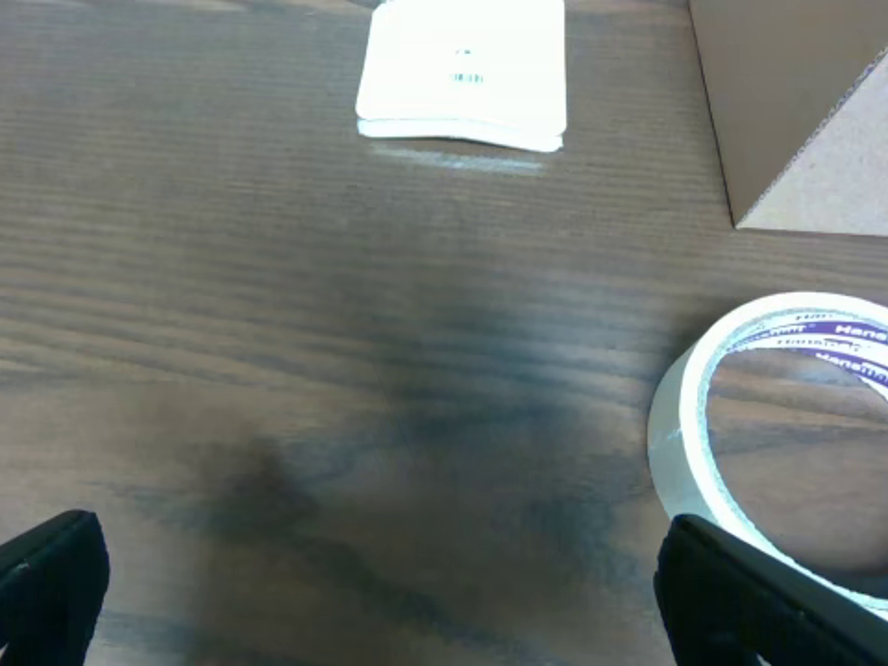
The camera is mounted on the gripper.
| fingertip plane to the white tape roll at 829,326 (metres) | 0.088 |
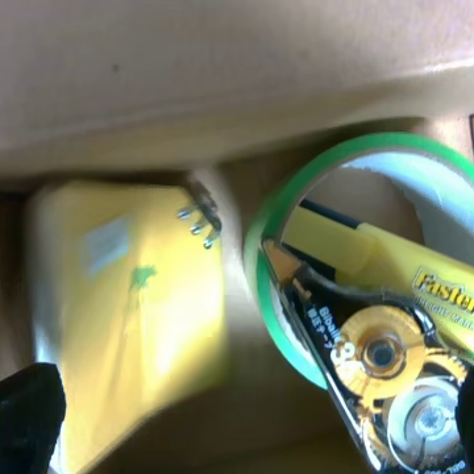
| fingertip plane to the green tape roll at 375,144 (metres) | 0.060 |
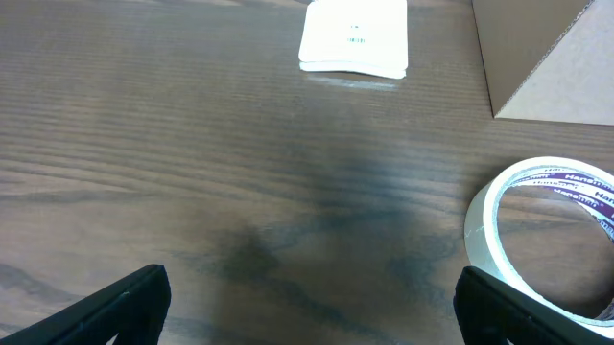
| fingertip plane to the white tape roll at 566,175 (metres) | 0.085 |
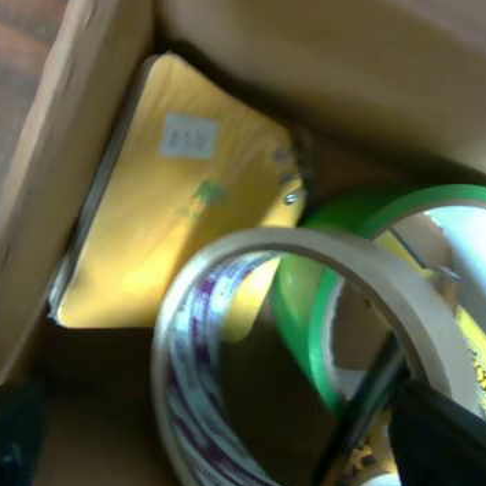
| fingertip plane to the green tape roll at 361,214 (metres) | 0.060 |
